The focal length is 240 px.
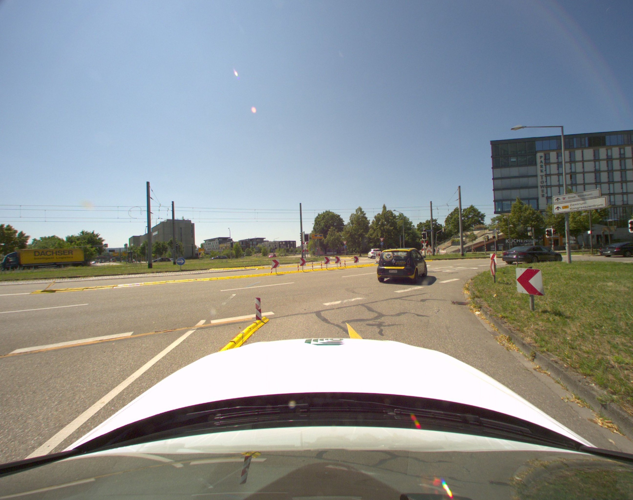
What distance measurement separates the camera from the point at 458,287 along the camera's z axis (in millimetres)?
8536

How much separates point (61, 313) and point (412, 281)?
36.1 feet

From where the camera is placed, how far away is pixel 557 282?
826cm

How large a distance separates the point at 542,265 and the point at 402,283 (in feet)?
35.3

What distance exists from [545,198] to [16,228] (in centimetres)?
11917

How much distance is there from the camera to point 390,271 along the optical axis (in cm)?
935

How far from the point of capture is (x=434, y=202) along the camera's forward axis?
37.1 m

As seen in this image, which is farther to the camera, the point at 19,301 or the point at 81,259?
the point at 81,259

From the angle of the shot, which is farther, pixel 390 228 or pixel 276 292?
pixel 390 228

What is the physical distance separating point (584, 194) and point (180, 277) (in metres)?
26.5

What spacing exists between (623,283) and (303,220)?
32097 millimetres

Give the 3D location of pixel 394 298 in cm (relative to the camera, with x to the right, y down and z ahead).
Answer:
(221, 147, 707)

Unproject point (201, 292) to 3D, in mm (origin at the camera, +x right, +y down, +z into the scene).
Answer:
(-4567, 1658, 9038)

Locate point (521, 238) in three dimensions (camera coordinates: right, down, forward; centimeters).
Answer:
(4197, -199, 4955)

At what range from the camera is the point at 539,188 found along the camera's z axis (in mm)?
61091

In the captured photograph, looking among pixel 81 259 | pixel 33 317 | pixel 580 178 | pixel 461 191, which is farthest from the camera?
pixel 580 178

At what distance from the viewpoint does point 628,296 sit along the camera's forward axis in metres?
5.73

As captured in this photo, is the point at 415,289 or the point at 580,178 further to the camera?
the point at 580,178

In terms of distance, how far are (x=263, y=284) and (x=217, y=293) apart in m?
2.25

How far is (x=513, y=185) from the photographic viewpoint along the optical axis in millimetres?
61667

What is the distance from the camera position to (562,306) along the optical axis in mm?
4984

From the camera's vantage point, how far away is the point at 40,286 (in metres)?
12.9

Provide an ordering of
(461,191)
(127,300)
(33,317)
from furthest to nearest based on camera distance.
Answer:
(461,191) > (127,300) > (33,317)
